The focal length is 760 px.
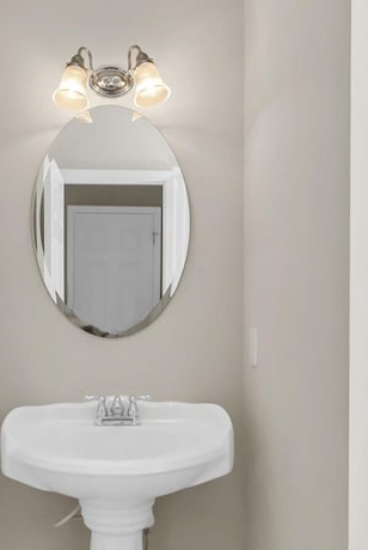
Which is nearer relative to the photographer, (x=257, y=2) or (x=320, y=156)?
(x=320, y=156)

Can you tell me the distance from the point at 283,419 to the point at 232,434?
1.02ft

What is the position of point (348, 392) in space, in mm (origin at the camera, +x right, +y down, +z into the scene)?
(294, 210, 1329)

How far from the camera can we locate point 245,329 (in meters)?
2.51

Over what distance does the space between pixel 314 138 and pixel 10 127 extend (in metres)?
1.27

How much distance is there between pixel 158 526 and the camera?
251cm

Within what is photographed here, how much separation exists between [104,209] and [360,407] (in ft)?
4.65

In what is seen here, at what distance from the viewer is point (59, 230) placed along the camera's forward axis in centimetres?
253

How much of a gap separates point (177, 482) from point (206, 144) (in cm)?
117

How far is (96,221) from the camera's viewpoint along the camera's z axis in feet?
8.33

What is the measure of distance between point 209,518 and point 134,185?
1.14 m

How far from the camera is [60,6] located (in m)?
2.61

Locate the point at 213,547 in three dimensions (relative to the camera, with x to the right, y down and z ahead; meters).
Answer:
(0.10, 0.93, 2.50)

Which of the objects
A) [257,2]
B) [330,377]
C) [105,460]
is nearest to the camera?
[330,377]

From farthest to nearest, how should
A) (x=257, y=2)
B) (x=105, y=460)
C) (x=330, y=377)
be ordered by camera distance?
(x=257, y=2), (x=105, y=460), (x=330, y=377)

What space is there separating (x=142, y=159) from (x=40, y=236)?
418mm

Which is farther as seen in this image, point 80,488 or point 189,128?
point 189,128

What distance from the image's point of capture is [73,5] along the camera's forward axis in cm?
261

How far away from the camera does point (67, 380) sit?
252cm

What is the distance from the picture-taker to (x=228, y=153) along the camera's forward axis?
2598 mm

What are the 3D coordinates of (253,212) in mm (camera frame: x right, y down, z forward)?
(220, -193, 2403)

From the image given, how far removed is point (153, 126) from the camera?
257cm
